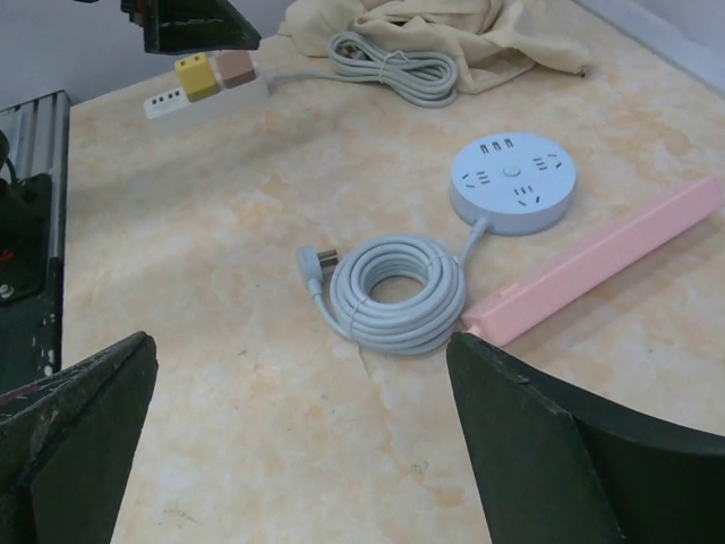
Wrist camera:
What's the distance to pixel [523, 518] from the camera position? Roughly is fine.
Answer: 10 cm
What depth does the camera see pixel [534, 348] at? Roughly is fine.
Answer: 39 cm
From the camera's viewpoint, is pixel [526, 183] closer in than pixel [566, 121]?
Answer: yep
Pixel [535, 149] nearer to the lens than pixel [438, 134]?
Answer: yep
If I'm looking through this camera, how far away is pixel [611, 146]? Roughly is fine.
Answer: 51 cm
